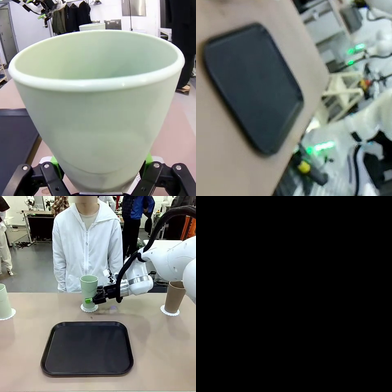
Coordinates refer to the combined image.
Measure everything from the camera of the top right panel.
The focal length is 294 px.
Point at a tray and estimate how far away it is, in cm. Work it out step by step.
Position in the image: (253, 86)
Edge pixels: (226, 33), (285, 137)
Span in the image = sqrt((285 - 226)^2 + (137 - 33)^2) = 120 px
Real span ≈ 26.9 cm
Depth = focal length * real span / span in the image = 294 * 26.9 / 120 = 65.9 cm
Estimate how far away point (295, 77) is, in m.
0.896
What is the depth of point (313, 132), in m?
1.145
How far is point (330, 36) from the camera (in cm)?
243.0
